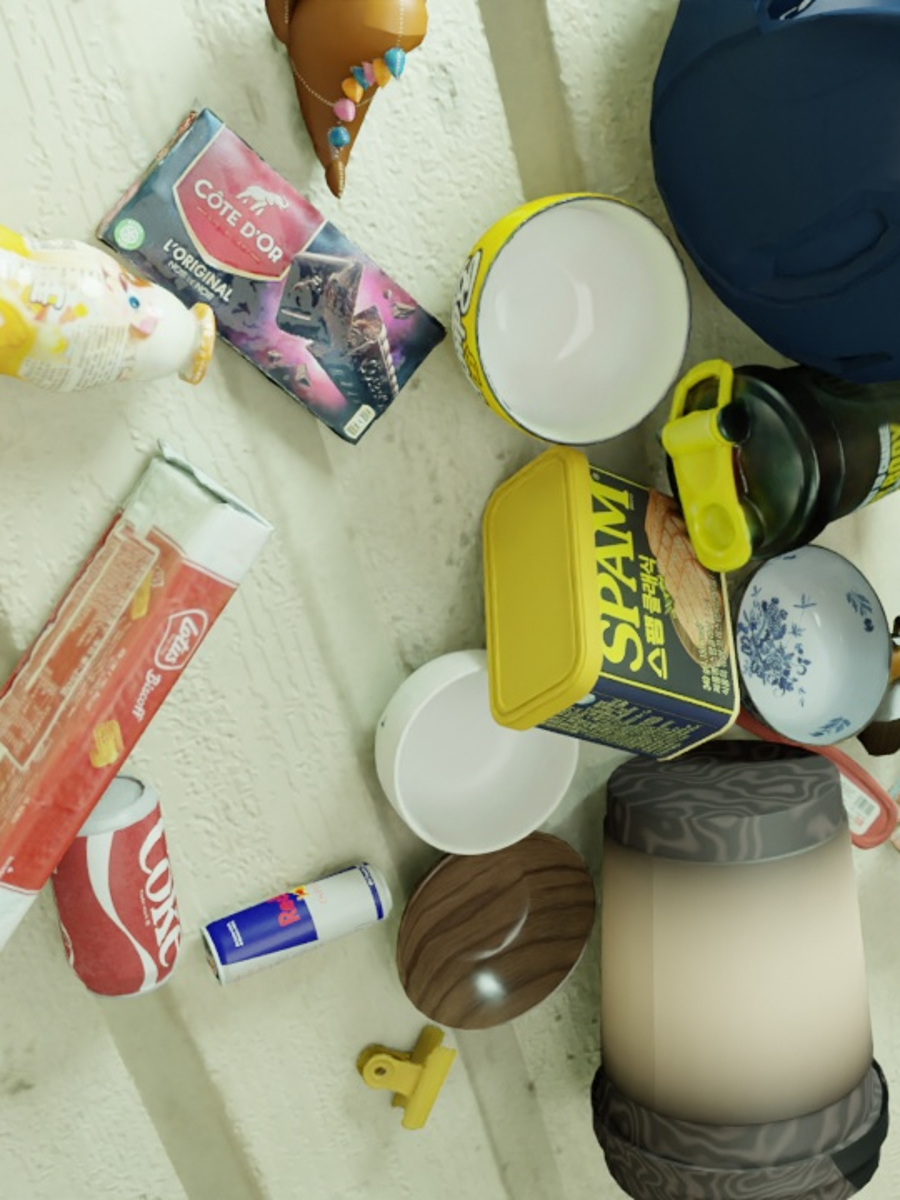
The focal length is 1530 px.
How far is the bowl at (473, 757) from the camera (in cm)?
79.3
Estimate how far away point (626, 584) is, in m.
0.73
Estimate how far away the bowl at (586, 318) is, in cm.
73.9
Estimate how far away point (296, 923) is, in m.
0.77
